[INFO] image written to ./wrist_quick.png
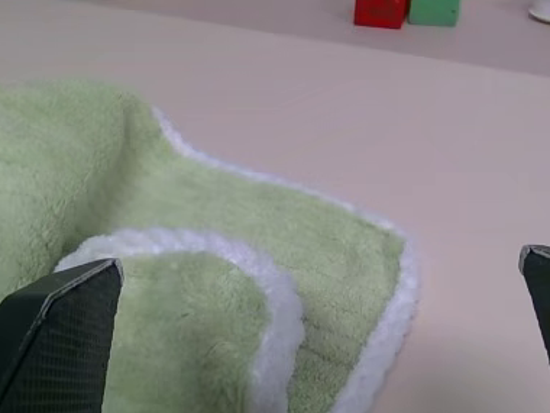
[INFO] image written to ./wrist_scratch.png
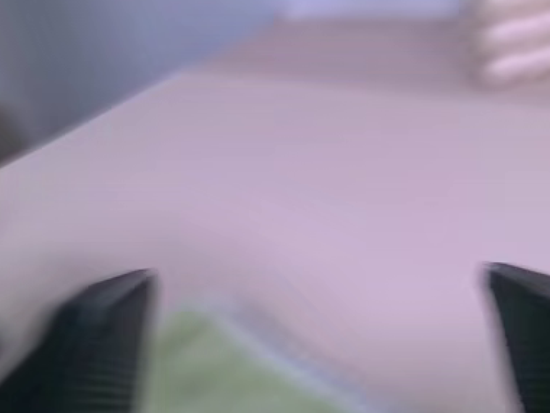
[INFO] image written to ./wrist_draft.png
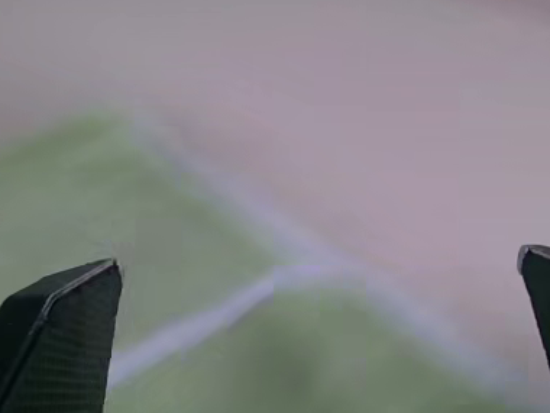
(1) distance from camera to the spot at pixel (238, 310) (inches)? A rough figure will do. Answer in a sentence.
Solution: The camera is separated from the spot at pixel (238, 310) by 8 in.
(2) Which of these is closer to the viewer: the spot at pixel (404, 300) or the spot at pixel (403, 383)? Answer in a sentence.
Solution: Checking the spot at pixel (404, 300) against the spot at pixel (403, 383), the one with less depth is the spot at pixel (403, 383).
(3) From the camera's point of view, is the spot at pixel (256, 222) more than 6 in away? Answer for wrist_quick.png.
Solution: yes
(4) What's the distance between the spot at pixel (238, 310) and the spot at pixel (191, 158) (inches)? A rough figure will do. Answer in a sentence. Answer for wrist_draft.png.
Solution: Going straight from the spot at pixel (238, 310) to the spot at pixel (191, 158) covers 4 in.
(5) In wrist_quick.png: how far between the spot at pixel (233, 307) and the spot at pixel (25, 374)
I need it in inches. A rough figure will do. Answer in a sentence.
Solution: A string stretched from the spot at pixel (233, 307) to the spot at pixel (25, 374) would measure 4 in.
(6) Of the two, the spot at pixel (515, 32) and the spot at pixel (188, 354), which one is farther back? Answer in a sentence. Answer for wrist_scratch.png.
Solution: As for the spot at pixel (515, 32) and the spot at pixel (188, 354), the farther away is the spot at pixel (515, 32).
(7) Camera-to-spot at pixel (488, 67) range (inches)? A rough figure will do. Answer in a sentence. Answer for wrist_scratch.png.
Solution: Along the camera's viewing axis, the spot at pixel (488, 67) is 17 in out.
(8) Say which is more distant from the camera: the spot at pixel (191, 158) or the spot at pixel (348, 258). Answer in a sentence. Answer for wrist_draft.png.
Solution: Seen from the camera, of the spot at pixel (191, 158) and the spot at pixel (348, 258) the further one is the spot at pixel (191, 158).
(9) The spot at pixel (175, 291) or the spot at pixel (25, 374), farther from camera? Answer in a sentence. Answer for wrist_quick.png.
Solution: Of the spot at pixel (175, 291) and the spot at pixel (25, 374), the more remote from the camera is the spot at pixel (175, 291).
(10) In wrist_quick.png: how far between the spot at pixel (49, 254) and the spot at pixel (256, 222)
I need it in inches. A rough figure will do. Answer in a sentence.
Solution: The spot at pixel (49, 254) and the spot at pixel (256, 222) sit about 3 in from each other.
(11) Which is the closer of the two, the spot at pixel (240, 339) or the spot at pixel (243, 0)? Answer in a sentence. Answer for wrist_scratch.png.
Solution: Out of the spot at pixel (240, 339) and the spot at pixel (243, 0), closest to the camera is the spot at pixel (240, 339).
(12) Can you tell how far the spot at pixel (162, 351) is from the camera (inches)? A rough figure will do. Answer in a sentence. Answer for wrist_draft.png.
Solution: From where the picture was taken, the spot at pixel (162, 351) is about 7 in away.
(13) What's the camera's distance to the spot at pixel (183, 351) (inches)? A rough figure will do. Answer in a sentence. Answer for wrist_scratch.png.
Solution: The camera sees the spot at pixel (183, 351) at a depth of 11 in.
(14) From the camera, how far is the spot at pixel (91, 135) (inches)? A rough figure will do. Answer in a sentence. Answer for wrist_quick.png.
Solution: The distance between the lens and the spot at pixel (91, 135) is 9 in.
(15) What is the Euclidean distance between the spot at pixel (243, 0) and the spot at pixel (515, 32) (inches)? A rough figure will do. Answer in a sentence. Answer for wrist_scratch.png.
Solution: The distance from the spot at pixel (243, 0) to the spot at pixel (515, 32) is 19 in.
